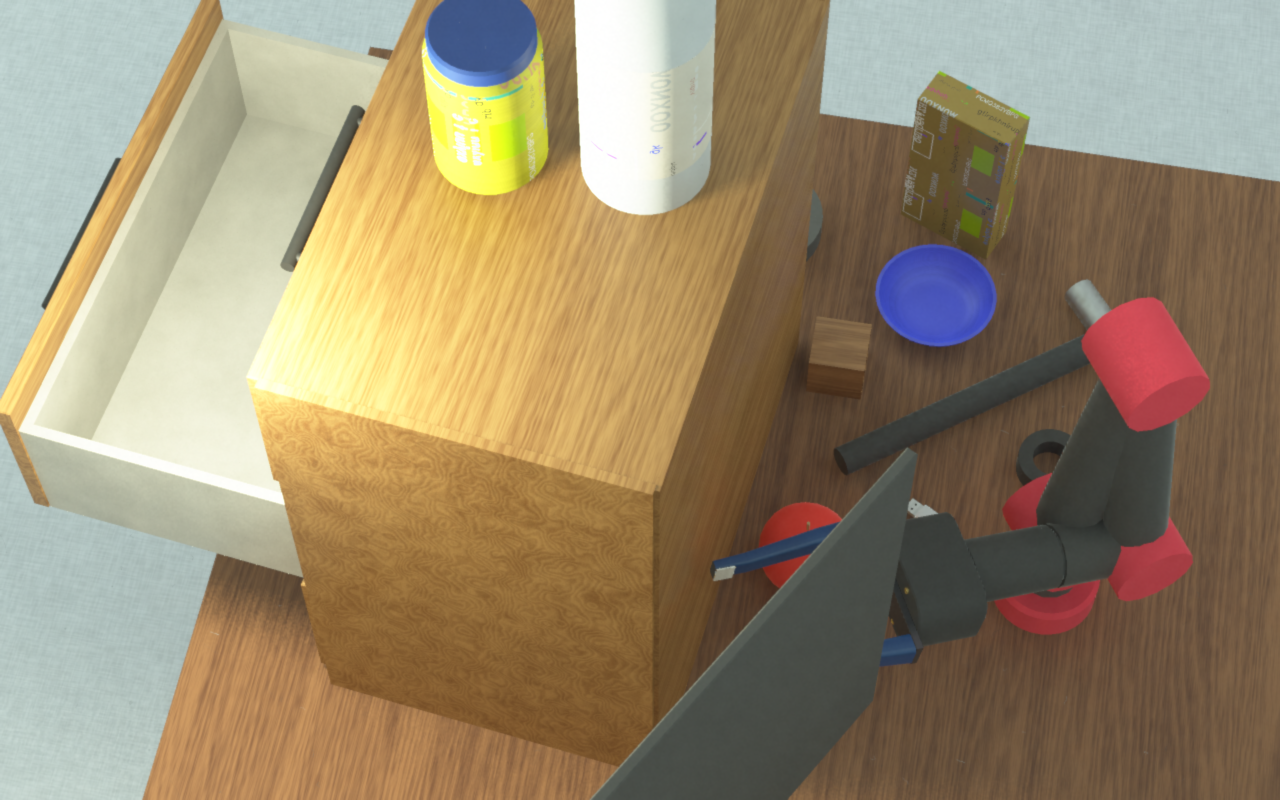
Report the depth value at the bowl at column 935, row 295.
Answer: about 2.26m
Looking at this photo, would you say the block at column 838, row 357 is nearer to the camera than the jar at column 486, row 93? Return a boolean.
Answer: false
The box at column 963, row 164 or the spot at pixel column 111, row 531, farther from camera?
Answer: the spot at pixel column 111, row 531
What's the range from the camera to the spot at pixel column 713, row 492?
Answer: about 1.92m
